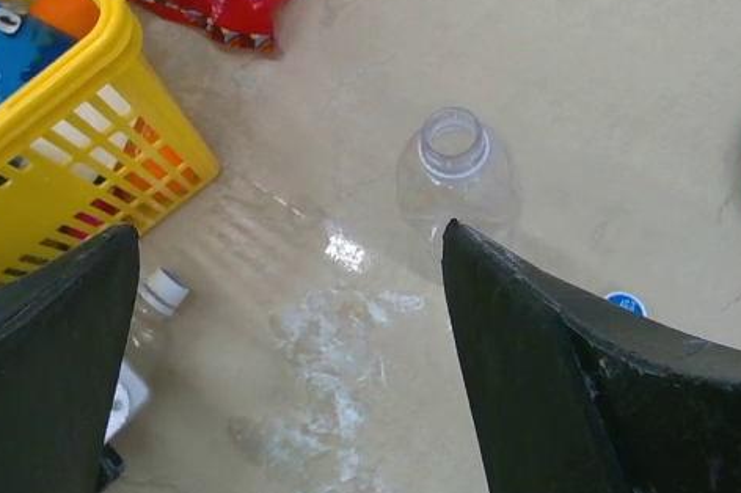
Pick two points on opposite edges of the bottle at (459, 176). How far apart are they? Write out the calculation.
True span ≈ 5.5 cm
Endpoints: (398, 187), (511, 168)
Span in the image = √((511 − 398)² + (187 − 168)²) = 115 px
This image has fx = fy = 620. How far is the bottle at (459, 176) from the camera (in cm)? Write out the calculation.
Depth = focal length × true span ÷ span in the image = 620 × 5.5 ÷ 115 = 29.7 cm
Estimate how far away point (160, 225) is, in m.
0.518
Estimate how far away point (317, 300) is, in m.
0.463
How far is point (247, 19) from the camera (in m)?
0.522
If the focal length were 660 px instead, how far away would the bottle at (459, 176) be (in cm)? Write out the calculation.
Depth = focal length × true span ÷ span in the image = 660 × 5.5 ÷ 115 = 31.6 cm
